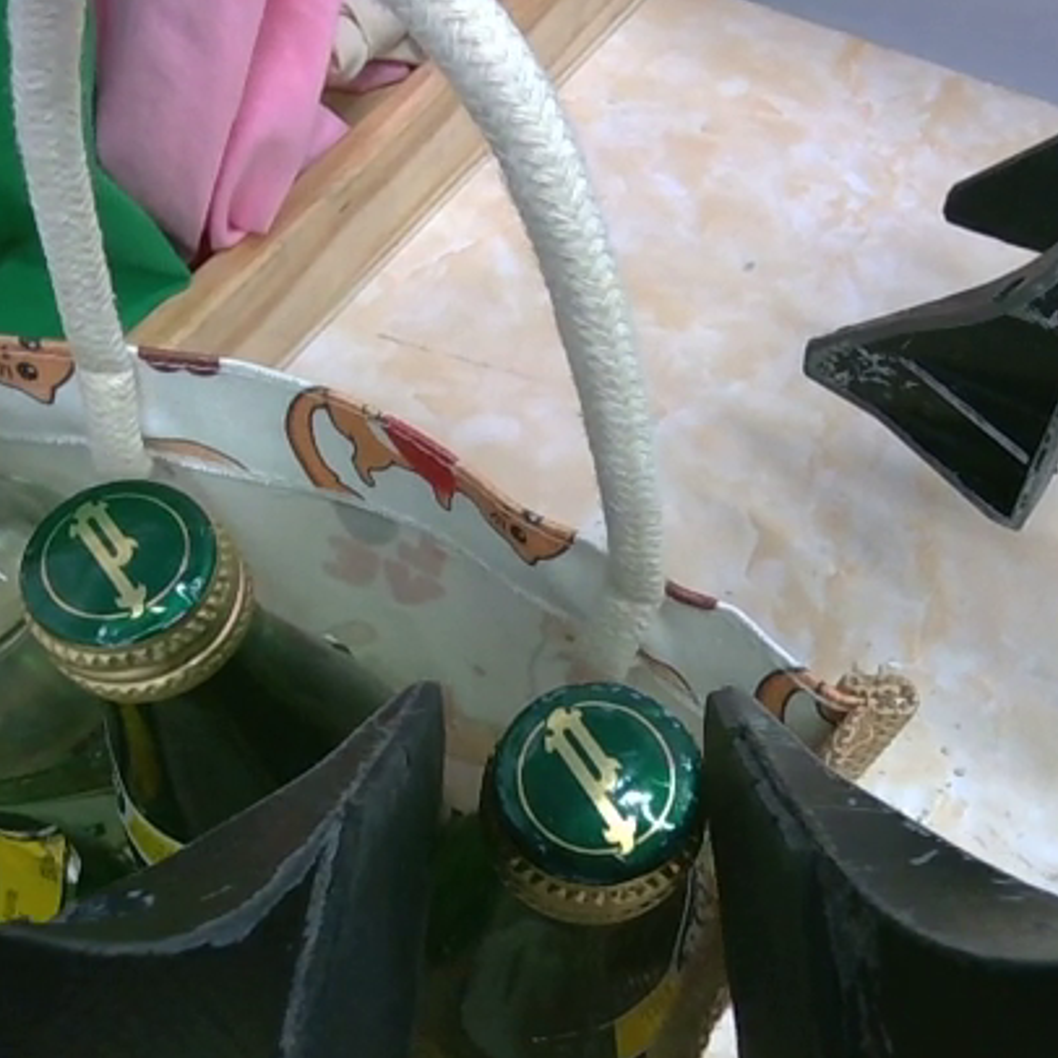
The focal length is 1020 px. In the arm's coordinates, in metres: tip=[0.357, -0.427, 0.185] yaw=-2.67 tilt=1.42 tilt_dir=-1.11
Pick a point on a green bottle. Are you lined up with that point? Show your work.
Green bottle: at (569, 895)
Where the gripper would land if lowered straight down: (578, 949)
Error right in the image ≈ -0.001 m
Error up in the image ≈ -0.032 m (measured in the arm's xy plane; from this camera angle, the point appears above the landing spot)
Image right, in the arm's axes = (cos(yaw), sin(yaw)) = (cos(-2.67), sin(-2.67)) = (-0.891, -0.454)
Image up, in the arm's axes = (-sin(yaw), cos(yaw)) = (0.454, -0.891)
Move = error right × image right + error up × image up = -0.001 × (-0.891, -0.454) + (-0.032) × (0.454, -0.891) = (-0.014, 0.029) m
New position = tip + move = (0.357, -0.427) + (-0.014, 0.029) = (0.343, -0.398) m
Distance to move = √((-0.014)² + 0.029²) = 0.032 m
Lined up (within 0.02 m)? 0.032 ≥ 0.02, so no
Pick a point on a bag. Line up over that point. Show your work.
Bag: at (379, 543)
Where the gripper would land if lowered straight down: (578, 949)
Error right in the image ≈ -0.042 m
Error up in the image ≈ 0.060 m
Image right, in the arm's axes = (cos(yaw), sin(yaw)) = (cos(-2.67), sin(-2.67)) = (-0.891, -0.454)
Image up, in the arm's axes = (-sin(yaw), cos(yaw)) = (0.454, -0.891)
Move = error right × image right + error up × image up = -0.042 × (-0.891, -0.454) + 0.060 × (0.454, -0.891) = (0.065, -0.034) m
New position = tip + move = (0.357, -0.427) + (0.065, -0.034) = (0.422, -0.461) m
Distance to move = √(0.065² + (-0.034)²) = 0.073 m
Lined up before moving (within 0.02 m)? 0.073 ≥ 0.02, so no
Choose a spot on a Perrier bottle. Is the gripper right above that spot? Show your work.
Perrier bottle: at (228, 699)
Where the gripper would land if lowered straight down: (578, 949)
Error right in the image ≈ -0.056 m
Error up in the image ≈ 0.007 m
Image right, in the arm's axes = (cos(yaw), sin(yaw)) = (cos(-2.67), sin(-2.67)) = (-0.891, -0.454)
Image up, in the arm's axes = (-sin(yaw), cos(yaw)) = (0.454, -0.891)
Move = error right × image right + error up × image up = -0.056 × (-0.891, -0.454) + 0.007 × (0.454, -0.891) = (0.053, 0.019) m
New position = tip + move = (0.357, -0.427) + (0.053, 0.019) = (0.410, -0.408) m
Distance to move = √(0.053² + 0.019²) = 0.056 m
Lined up (within 0.02 m)? 0.056 ≥ 0.02, so no
